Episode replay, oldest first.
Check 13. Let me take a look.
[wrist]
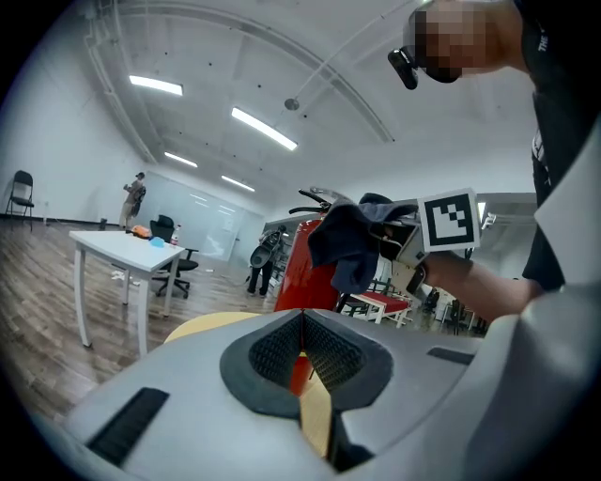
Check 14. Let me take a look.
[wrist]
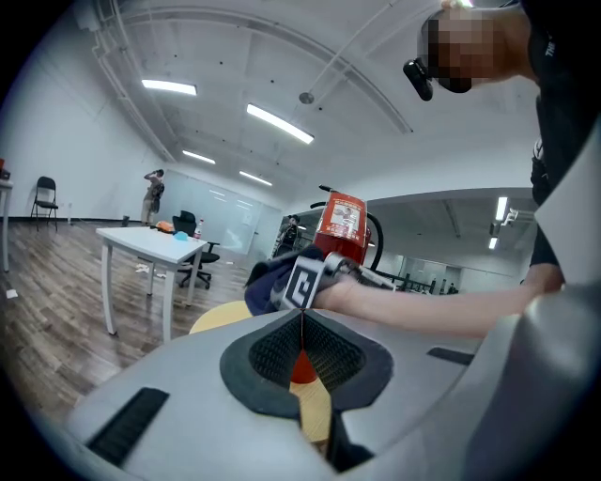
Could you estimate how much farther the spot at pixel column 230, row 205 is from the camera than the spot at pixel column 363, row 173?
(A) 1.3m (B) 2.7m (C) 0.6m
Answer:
B
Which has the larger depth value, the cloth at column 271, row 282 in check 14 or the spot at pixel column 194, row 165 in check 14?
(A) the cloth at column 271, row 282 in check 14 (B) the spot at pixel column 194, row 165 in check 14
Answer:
B
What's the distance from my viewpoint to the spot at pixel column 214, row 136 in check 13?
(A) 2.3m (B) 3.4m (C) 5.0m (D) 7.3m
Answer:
B
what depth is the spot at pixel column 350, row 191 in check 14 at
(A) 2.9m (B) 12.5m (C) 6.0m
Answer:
A
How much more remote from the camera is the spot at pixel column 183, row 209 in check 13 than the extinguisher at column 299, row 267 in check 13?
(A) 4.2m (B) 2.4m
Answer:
A
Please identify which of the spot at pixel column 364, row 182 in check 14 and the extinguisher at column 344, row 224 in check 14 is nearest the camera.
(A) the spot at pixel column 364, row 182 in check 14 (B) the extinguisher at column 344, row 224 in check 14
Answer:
B
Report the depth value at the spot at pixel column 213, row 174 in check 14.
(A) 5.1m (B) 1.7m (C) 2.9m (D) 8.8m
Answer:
A
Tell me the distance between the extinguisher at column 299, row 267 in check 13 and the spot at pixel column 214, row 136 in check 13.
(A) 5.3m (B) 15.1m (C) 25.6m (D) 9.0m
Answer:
A
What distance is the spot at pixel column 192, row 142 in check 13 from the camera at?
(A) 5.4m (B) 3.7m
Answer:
B
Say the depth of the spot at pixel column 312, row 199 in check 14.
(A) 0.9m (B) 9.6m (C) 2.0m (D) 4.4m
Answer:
D
